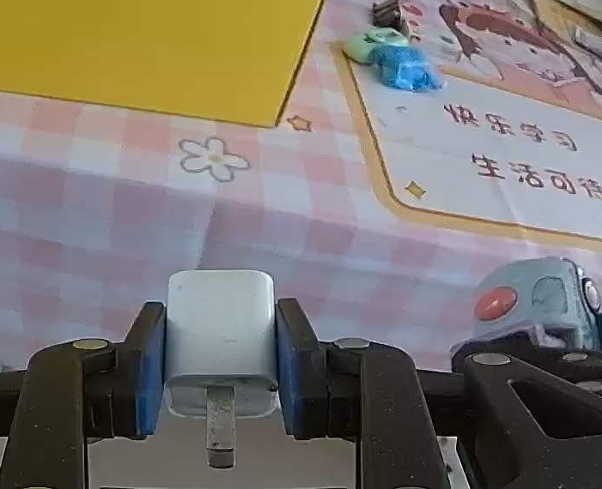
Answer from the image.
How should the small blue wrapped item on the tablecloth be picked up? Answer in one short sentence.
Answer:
Pinch it gently so the wrapper doesn't tear or slip.
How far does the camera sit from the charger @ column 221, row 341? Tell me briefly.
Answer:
Close to 12.6 cm.
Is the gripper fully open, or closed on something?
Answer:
Closed on a white object
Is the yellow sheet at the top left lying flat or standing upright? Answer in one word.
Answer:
Flat
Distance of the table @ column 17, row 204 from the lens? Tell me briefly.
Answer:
31.9 cm from the camera.
